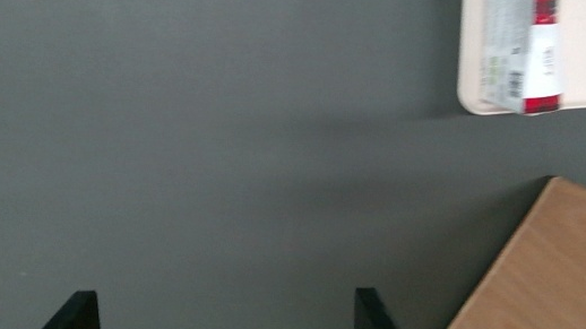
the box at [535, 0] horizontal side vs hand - Right.
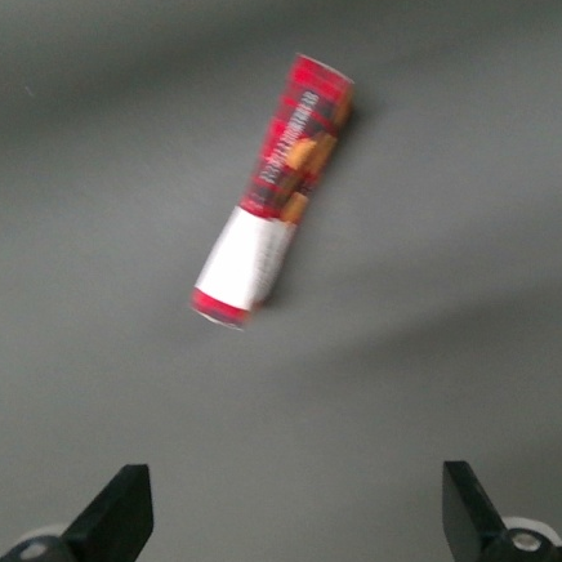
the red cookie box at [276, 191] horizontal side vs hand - Left.
